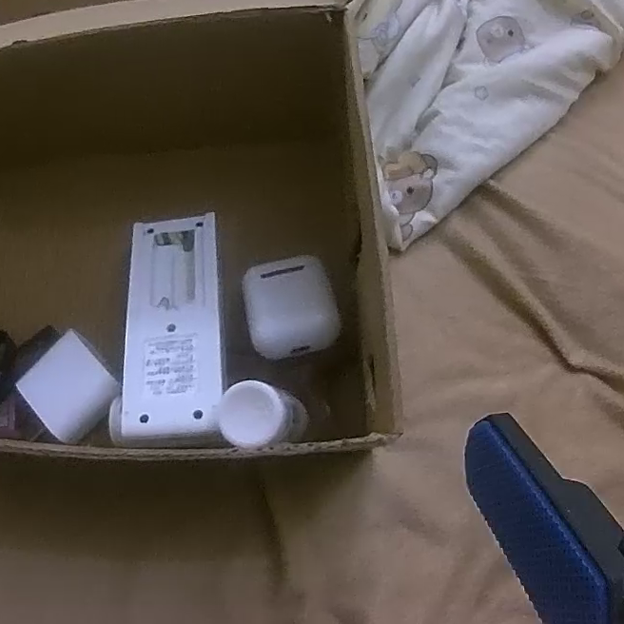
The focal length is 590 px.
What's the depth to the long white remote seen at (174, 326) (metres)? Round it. 0.26 m.
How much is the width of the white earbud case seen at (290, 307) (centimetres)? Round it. 4 cm.
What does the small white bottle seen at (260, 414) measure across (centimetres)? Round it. 3 cm.
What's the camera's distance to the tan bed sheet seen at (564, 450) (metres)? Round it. 0.23 m.
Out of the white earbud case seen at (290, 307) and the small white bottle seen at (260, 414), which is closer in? The small white bottle.
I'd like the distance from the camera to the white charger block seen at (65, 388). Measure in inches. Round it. 11 in.
